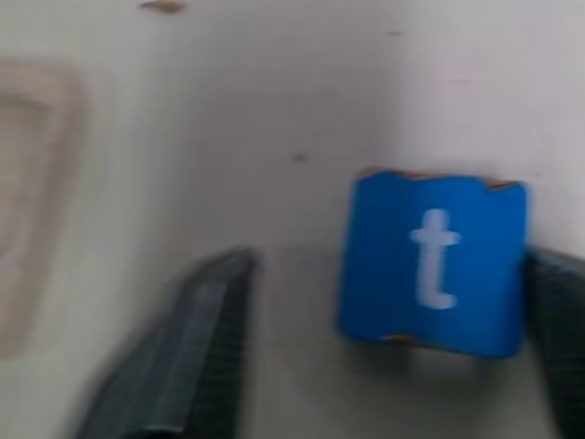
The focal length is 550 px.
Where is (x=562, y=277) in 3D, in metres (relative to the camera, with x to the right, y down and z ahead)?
(0.042, 0.009, 0.082)

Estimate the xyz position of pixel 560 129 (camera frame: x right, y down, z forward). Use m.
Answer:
(0.053, -0.018, 0.105)

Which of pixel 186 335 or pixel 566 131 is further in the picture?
pixel 566 131

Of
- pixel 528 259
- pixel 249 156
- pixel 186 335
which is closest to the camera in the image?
pixel 186 335

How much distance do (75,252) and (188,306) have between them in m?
0.045

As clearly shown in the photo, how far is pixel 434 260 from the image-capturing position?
93 mm

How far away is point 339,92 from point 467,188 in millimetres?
36

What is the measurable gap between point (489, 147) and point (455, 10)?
0.105ft

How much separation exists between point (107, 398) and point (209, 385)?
1.2 cm

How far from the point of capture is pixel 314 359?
0.334 feet

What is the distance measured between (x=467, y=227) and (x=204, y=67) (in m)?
0.066

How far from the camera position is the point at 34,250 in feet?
0.375

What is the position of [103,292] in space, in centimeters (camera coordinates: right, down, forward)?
(-3.7, 1.4, 11.2)

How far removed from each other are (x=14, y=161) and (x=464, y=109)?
0.094 metres

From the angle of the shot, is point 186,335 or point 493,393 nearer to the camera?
point 186,335

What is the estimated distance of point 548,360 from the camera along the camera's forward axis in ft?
0.283

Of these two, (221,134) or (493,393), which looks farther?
(221,134)

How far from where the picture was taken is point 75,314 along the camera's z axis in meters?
0.112

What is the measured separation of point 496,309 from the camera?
0.092m

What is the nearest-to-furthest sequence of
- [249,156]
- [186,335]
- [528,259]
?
1. [186,335]
2. [528,259]
3. [249,156]

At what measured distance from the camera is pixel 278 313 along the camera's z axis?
105mm

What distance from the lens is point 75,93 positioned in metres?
0.121

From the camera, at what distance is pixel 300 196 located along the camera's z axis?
0.111m
